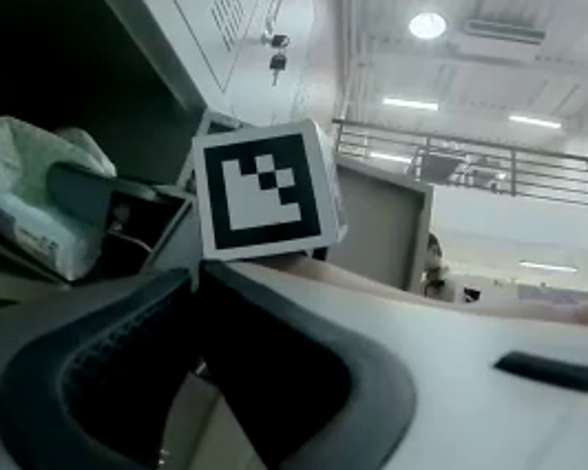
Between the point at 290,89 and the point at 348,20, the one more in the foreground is the point at 290,89.
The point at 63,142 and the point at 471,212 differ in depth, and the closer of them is the point at 63,142.
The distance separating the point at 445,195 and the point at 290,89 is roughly 192.1 inches.
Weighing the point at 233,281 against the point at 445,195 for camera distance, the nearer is the point at 233,281.
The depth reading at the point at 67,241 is 7.7 inches.
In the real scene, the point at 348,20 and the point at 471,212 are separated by 132.0 inches, point to point.
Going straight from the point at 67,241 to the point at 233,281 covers 6.4 inches.
